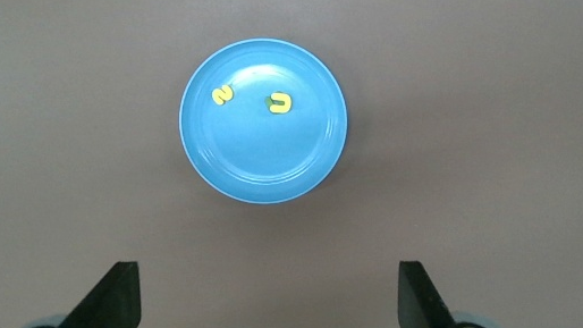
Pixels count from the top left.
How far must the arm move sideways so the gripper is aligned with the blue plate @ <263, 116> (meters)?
left: 0.033 m
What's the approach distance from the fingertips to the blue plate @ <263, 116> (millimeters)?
375 mm
